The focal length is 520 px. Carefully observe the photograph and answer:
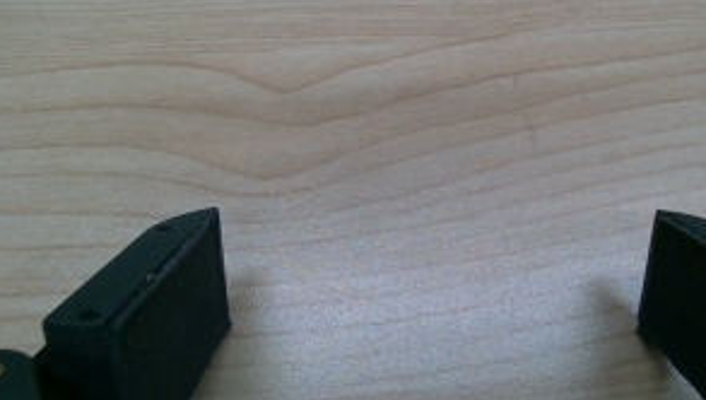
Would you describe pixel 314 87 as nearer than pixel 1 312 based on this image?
No

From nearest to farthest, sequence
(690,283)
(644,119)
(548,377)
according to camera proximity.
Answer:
(690,283), (548,377), (644,119)

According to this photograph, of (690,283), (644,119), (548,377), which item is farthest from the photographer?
(644,119)

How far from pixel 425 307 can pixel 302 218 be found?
3.3 cm

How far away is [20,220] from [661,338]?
132 mm

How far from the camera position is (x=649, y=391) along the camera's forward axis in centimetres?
9.4

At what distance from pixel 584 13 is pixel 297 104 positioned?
0.083m

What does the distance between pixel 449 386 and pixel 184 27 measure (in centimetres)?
11.4

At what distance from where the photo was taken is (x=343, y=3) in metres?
0.147

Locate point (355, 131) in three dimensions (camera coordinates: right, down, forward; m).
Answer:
(0.001, -0.016, 0.126)

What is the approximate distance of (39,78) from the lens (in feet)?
0.457

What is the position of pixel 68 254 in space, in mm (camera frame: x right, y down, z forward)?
(-60, 12, 115)

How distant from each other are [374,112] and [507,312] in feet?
0.187

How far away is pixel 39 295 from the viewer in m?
0.111

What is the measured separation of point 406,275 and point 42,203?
83 millimetres

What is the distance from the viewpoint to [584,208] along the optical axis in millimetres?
113

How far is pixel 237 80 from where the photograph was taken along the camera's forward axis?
0.135 metres

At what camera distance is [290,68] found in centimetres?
13.7

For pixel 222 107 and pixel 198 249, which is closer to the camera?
pixel 198 249

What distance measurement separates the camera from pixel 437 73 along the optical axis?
13.3 centimetres

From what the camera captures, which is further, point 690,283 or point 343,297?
point 343,297

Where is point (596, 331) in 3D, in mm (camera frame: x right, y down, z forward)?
(48, 26, 100)

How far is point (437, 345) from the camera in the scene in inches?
3.98
